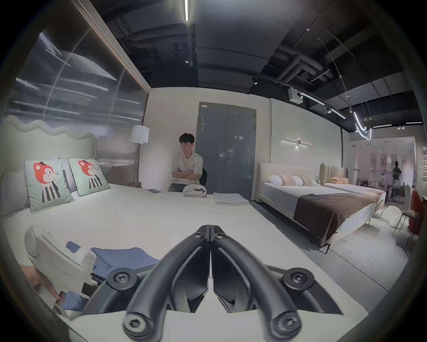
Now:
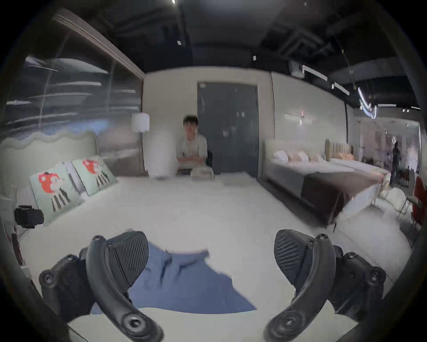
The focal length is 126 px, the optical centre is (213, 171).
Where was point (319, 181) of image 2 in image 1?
[312, 202]
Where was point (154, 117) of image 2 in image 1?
[154, 132]
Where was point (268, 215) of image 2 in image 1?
[257, 234]
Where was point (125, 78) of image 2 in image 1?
[131, 89]
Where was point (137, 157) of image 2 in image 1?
[133, 168]
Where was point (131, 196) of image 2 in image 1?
[121, 203]
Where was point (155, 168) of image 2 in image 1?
[149, 181]
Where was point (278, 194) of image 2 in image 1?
[271, 217]
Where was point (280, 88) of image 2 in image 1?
[278, 114]
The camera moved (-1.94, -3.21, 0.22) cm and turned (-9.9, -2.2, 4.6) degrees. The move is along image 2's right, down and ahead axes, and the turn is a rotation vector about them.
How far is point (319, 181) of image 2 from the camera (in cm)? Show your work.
In image 1: (312, 202)
Lens distortion: too large to triangulate
Estimated depth ≈ 116.0 cm
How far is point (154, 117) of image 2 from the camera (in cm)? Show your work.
In image 1: (154, 132)
Lens distortion: too large to triangulate
Estimated depth ≈ 254.2 cm
